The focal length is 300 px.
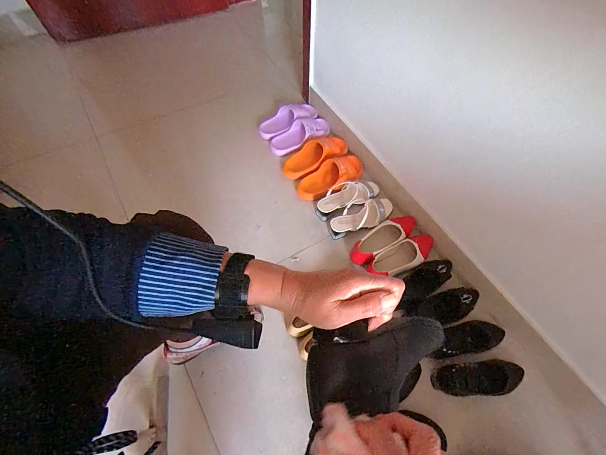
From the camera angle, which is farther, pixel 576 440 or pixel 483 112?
pixel 483 112

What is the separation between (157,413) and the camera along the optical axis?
69.7cm

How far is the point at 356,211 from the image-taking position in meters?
0.952

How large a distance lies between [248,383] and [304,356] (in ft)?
0.502

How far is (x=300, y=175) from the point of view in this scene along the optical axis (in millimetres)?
1024

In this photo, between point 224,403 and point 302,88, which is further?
point 302,88

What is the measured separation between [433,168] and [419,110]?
0.224 m

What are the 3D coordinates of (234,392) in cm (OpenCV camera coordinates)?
(-16.7, 40.8, 72.9)

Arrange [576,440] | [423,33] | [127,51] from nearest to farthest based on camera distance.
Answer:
1. [576,440]
2. [423,33]
3. [127,51]

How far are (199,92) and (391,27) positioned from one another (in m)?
0.840

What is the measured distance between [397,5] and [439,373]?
1014 mm

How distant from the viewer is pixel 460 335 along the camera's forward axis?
2.520 ft

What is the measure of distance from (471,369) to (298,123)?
3.071ft

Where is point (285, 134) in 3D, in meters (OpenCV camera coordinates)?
(-0.059, -0.342, 1.120)

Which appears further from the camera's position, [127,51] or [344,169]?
[127,51]

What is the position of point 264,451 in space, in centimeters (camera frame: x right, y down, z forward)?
(-8.5, 50.7, 66.1)

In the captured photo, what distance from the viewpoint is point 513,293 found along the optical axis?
3.244ft

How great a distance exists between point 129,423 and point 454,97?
1.292m

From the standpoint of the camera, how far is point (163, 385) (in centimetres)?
72.4

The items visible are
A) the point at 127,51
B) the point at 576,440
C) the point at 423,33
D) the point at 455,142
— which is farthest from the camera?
the point at 127,51

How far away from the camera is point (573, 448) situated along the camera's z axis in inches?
26.18

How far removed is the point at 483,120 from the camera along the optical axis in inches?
38.36

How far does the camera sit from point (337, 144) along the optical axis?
108.9 centimetres
